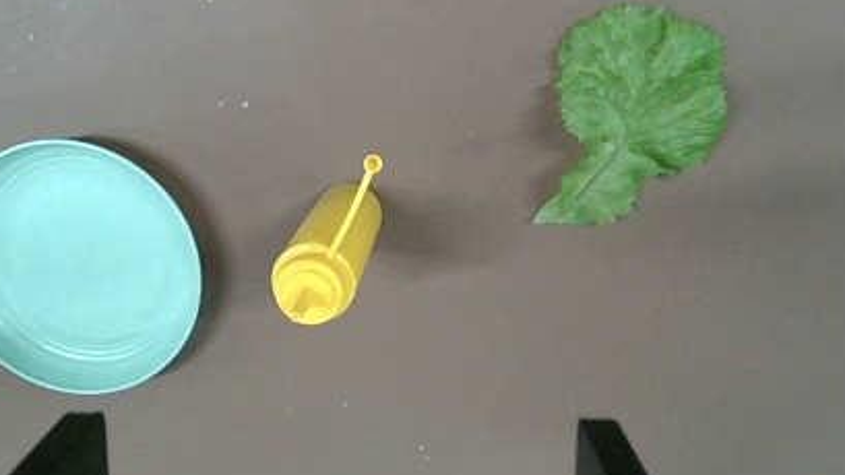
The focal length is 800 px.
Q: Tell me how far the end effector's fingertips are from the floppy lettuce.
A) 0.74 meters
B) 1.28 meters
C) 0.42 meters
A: C
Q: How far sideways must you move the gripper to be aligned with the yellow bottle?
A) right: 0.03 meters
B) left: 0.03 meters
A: B
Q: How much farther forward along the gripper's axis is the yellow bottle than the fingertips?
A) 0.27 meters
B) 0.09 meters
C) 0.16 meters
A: A
